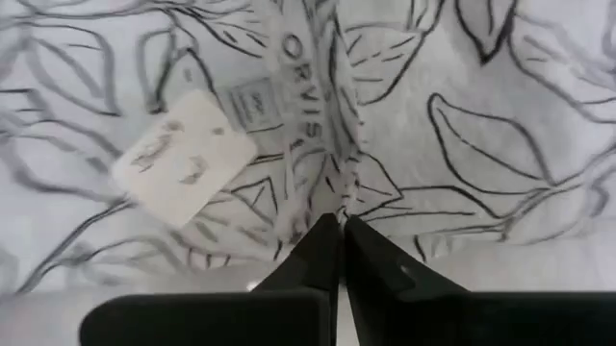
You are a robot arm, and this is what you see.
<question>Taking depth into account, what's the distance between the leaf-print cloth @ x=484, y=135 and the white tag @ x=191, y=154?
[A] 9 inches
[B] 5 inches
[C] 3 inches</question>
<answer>[B] 5 inches</answer>
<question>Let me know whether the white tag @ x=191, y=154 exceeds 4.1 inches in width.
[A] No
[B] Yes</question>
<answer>[A] No</answer>
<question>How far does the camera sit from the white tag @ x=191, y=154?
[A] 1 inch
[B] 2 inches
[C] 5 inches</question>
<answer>[C] 5 inches</answer>
